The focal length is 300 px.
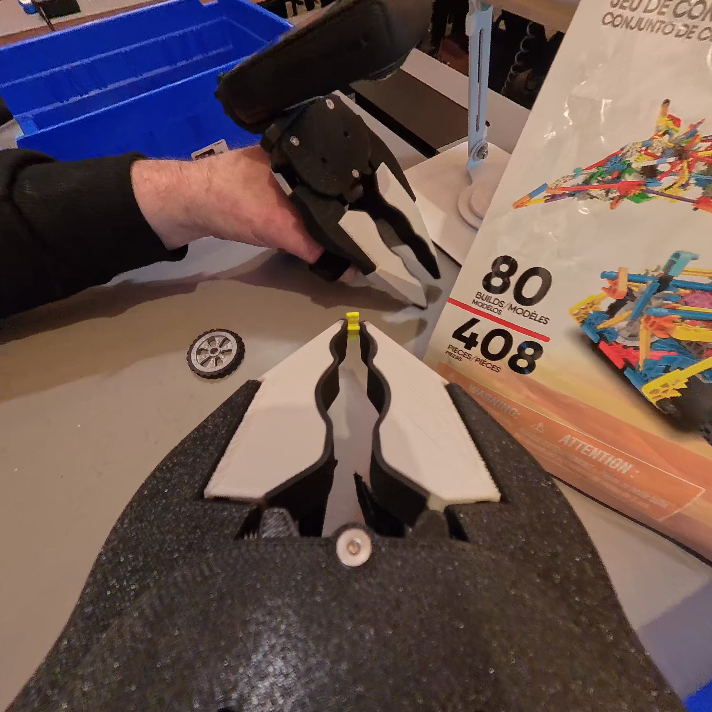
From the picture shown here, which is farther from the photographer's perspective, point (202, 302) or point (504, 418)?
point (202, 302)

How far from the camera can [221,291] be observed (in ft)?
0.942

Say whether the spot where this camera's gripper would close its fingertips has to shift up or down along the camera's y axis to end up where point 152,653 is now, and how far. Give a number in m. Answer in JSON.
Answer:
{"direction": "down", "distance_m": 0.055}

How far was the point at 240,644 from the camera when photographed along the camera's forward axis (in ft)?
0.134

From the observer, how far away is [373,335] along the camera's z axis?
0.396ft

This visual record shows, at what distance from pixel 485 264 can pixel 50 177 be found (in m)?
0.289

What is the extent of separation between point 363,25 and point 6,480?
0.351 m

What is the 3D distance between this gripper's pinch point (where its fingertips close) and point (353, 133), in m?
0.143

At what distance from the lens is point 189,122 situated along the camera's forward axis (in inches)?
11.51

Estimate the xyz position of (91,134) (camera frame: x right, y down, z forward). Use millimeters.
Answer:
(-225, -189, 254)

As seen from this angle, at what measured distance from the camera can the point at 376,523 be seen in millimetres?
193

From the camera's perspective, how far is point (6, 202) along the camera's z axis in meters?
0.197

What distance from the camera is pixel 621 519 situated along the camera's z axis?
0.617 ft

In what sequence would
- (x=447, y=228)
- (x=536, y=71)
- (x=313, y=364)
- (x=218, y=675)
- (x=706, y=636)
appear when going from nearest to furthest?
(x=218, y=675)
(x=313, y=364)
(x=706, y=636)
(x=447, y=228)
(x=536, y=71)

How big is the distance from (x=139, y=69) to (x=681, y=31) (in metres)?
0.538

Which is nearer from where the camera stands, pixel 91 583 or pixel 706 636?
pixel 91 583

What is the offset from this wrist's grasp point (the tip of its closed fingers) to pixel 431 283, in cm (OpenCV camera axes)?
(7.0, -5.3, 12.8)

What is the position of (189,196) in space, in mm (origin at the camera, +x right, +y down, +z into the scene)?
(-118, -112, 211)

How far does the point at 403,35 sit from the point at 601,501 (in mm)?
267

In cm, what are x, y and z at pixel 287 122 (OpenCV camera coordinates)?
(-4.0, -13.6, 17.5)

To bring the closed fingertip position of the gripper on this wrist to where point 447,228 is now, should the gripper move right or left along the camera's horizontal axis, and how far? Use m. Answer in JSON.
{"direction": "right", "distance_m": 0.093}

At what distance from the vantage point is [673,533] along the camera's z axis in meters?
0.170

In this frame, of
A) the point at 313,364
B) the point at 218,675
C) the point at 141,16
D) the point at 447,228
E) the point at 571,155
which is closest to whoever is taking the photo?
the point at 218,675

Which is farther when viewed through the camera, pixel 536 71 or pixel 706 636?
pixel 536 71

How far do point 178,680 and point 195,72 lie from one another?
0.608m

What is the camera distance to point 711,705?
0.146 m

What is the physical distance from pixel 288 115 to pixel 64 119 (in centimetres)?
40.4
